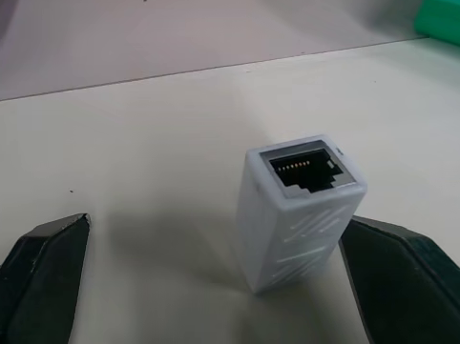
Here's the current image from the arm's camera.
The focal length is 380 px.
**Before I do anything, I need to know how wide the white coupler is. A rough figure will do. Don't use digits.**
one inch

